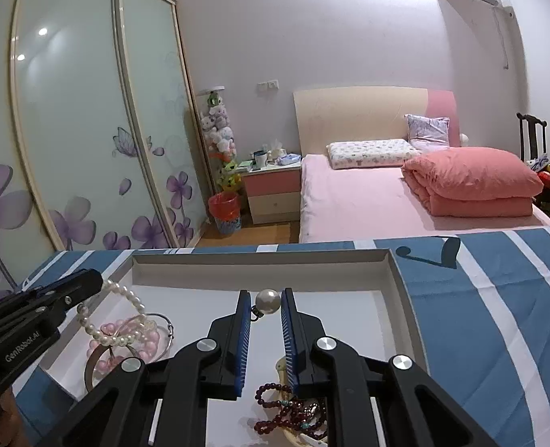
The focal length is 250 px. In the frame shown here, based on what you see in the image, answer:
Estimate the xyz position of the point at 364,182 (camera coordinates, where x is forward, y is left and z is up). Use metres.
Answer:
(1.339, -0.512, 0.234)

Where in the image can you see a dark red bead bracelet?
(291, 412)

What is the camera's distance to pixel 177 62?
1.687m

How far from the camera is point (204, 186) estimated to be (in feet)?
7.131

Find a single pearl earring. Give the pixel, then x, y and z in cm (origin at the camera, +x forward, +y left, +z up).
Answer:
[268,301], at (12.2, 0.3, -4.0)

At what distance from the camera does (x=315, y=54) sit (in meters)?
1.683

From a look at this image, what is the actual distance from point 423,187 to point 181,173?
5.370 ft

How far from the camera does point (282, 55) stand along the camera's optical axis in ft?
5.646

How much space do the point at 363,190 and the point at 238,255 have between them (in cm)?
112.4

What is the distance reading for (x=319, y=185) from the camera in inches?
54.99

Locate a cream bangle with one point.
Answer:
[299, 440]

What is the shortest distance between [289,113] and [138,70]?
1.249m

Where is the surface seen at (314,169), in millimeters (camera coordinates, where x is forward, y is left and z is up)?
(1666, -273, 370)

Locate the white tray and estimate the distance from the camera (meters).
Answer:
(258, 257), 0.269 meters

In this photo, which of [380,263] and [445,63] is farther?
[445,63]

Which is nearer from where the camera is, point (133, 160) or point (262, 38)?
point (133, 160)

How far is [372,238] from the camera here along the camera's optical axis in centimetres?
87.0

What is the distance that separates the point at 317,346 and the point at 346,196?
1.216 meters

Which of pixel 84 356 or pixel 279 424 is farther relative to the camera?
pixel 84 356

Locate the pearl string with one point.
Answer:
[118, 319]

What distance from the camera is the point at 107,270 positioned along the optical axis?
343 millimetres

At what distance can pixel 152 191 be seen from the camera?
144.4 cm

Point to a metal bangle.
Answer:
(168, 327)
